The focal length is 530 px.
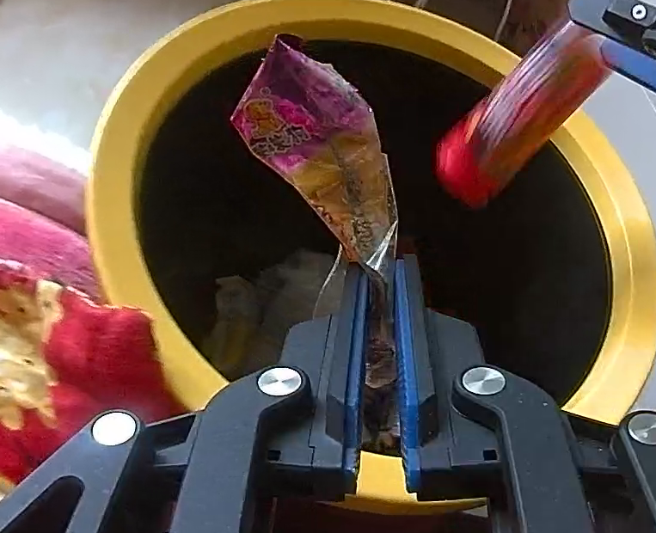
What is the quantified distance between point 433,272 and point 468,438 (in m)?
0.310

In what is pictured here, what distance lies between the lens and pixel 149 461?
0.072 meters

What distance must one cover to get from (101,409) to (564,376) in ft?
0.668

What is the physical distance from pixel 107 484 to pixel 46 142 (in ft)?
3.026

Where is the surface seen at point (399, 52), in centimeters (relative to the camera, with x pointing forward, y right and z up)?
(29.4, 4.2, 12.6)

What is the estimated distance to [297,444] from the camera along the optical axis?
7.6cm

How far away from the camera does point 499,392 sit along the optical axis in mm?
77

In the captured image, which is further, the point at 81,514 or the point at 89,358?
the point at 89,358

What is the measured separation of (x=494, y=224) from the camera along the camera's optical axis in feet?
1.087

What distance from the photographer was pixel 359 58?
29.4cm

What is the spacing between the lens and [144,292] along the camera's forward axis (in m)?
0.169

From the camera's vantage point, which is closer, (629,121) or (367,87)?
(367,87)

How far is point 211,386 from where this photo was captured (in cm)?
15.8

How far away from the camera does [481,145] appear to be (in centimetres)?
21.2

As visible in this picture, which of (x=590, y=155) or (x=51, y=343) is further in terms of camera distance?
(x=590, y=155)

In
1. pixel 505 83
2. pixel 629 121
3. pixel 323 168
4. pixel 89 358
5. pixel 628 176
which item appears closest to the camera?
pixel 323 168

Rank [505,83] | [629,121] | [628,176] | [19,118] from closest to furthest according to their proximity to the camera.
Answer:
[505,83]
[628,176]
[629,121]
[19,118]

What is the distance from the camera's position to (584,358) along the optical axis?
0.771 ft

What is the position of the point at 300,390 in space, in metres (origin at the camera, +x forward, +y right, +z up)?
(0.081, -0.004, -0.019)

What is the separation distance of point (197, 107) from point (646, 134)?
51.5 cm

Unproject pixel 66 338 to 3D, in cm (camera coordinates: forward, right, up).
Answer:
(15.5, -8.4, -2.6)

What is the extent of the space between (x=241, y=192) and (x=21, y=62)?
876 millimetres

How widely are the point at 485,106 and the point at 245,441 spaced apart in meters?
0.186
